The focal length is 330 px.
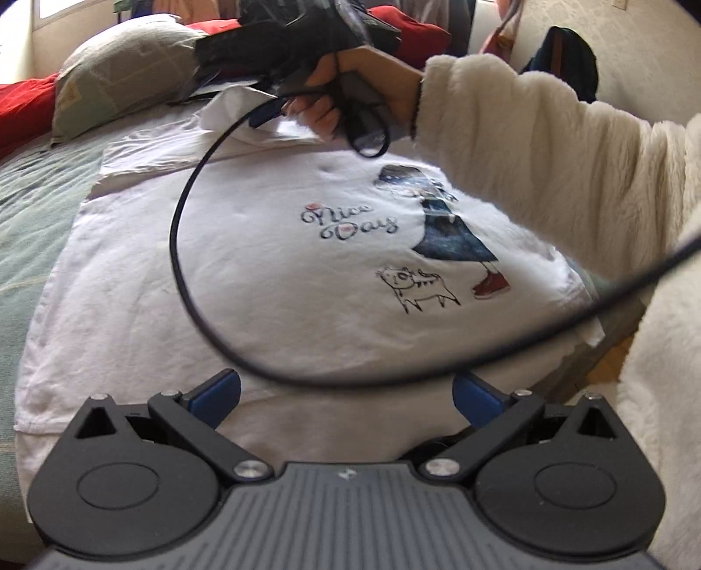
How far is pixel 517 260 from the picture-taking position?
0.26 m

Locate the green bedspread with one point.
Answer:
(26, 210)

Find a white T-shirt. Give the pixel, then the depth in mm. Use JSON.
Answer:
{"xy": [263, 272], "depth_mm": 215}

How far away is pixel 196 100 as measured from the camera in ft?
1.66

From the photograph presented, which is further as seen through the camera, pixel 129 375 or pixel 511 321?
pixel 511 321

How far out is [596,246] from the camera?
7.55 inches

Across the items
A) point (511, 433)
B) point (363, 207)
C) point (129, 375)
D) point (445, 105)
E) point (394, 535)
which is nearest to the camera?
point (394, 535)

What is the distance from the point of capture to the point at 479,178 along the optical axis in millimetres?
222

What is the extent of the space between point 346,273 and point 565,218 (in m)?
0.17

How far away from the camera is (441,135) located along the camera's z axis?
0.707 ft

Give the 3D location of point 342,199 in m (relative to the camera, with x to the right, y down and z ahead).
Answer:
(-0.004, -0.087, 0.285)

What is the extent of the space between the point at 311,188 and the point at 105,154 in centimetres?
32.3

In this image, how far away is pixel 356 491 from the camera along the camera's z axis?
53 mm

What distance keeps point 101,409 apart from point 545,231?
28.1 cm

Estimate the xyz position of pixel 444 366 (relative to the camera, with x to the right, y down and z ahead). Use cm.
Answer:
(6.0, 4.3, 19.0)

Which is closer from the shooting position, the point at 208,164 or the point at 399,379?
the point at 399,379

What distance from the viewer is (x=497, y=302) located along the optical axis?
0.741ft

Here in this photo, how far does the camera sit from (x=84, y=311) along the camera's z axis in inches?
6.78

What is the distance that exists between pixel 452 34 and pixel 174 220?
84.30 inches

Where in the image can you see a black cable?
(174, 245)
